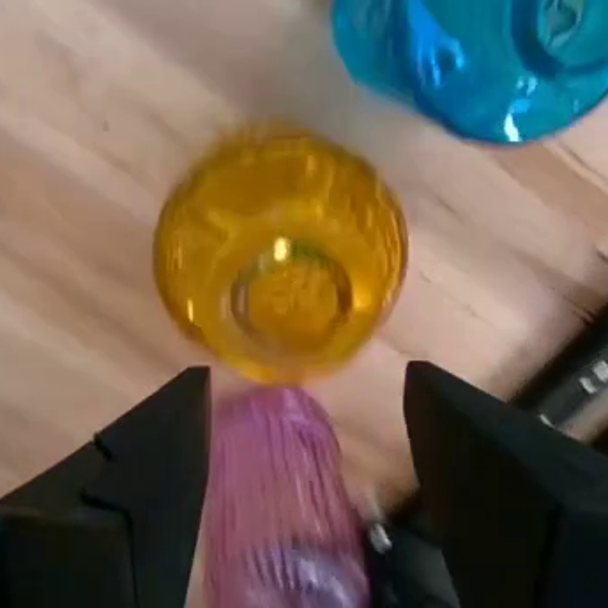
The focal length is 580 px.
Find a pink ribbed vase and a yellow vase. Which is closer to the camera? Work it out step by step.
Pink ribbed vase: pixel (281, 518), depth ≈ 21.0 cm
Yellow vase: pixel (281, 243), depth ≈ 13.9 cm
Comparison: 13.9 < 21.0
Closer to the camera: yellow vase
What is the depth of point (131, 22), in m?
0.204
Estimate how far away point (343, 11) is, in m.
0.194
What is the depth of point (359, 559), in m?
0.209
